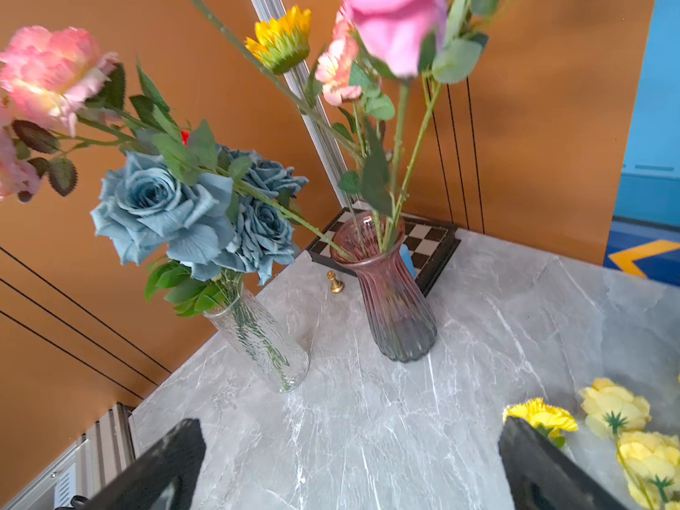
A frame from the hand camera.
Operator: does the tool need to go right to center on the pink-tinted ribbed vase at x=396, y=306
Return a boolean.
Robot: true
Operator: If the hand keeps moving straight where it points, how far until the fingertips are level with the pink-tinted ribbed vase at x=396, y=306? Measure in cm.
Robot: 28.7
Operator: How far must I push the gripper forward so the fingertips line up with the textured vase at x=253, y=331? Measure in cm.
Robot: 29.8
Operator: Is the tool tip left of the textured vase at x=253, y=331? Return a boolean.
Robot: false
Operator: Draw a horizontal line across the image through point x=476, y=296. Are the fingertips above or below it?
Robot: below
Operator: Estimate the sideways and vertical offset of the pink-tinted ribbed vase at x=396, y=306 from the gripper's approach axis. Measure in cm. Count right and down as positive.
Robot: [5.8, 15.3]
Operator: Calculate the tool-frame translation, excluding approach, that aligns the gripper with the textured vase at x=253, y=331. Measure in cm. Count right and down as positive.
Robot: [-14.8, 20.4]
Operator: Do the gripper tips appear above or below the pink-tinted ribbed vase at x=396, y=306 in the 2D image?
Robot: below
